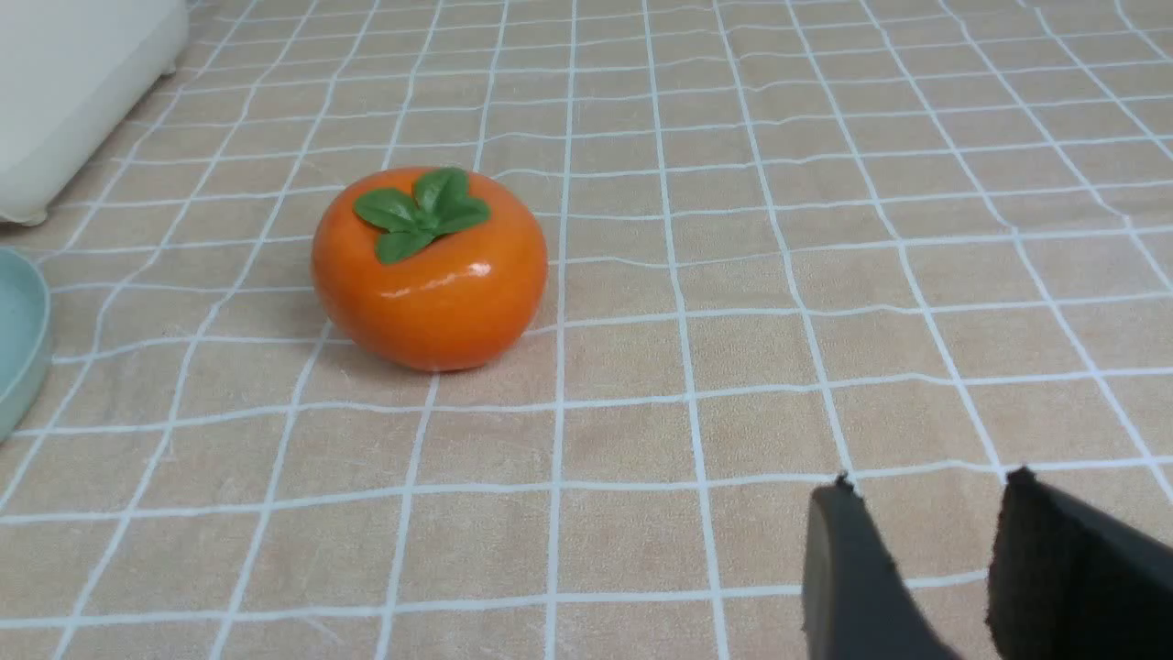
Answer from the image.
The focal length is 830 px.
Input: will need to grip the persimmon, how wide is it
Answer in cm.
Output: 8.3
